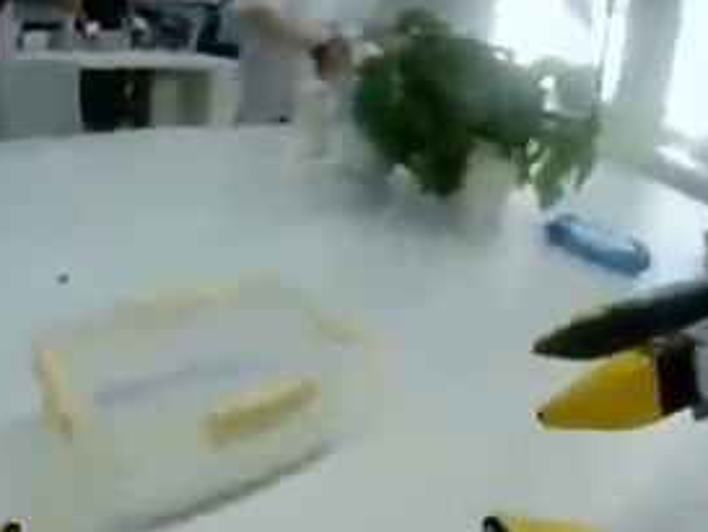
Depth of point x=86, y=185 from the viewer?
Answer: ~28.1 inches
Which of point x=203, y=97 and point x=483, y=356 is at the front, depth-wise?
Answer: point x=483, y=356
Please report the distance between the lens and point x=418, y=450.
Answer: ~14.0 inches
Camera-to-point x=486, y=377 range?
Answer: ~17.8 inches
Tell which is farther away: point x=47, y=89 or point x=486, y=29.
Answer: point x=486, y=29
